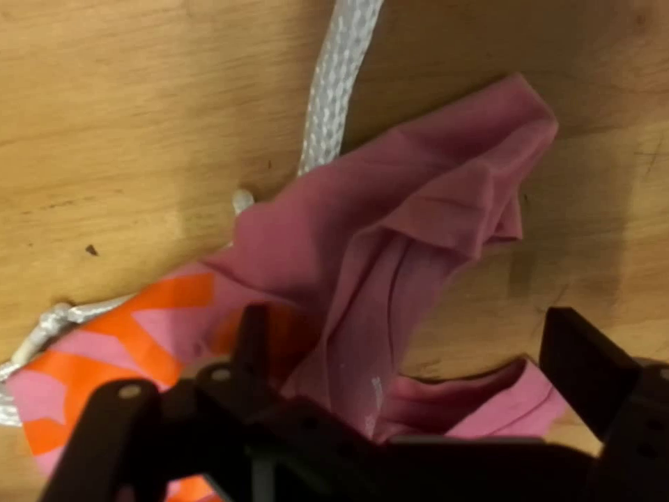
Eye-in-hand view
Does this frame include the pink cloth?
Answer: Yes.
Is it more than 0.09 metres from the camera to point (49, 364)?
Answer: Yes.
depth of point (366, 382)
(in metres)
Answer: 0.162
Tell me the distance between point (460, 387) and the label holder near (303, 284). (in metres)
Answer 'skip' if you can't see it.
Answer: skip
